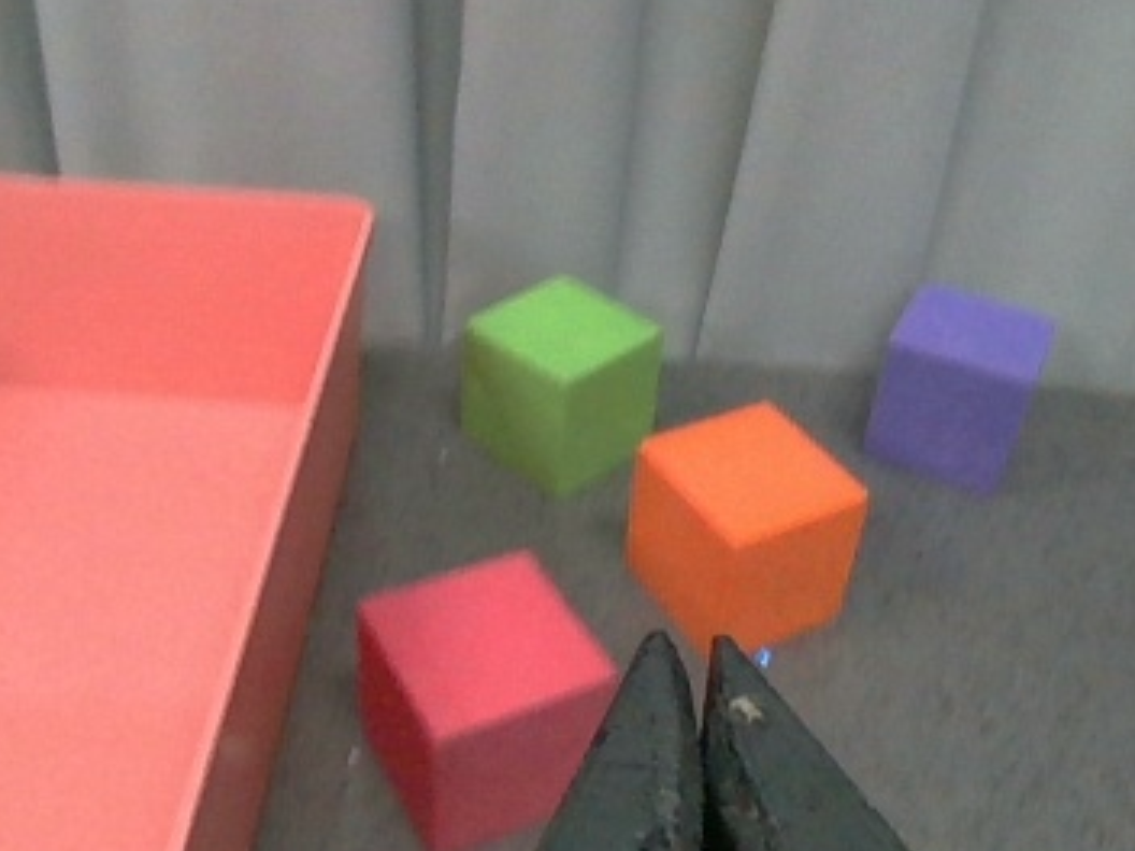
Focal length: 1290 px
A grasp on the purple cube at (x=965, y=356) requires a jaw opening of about 60 mm.
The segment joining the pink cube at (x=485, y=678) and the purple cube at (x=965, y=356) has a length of 276 mm.
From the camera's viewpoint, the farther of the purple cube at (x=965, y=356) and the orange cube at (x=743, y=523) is the purple cube.
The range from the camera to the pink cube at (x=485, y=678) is 383 mm.
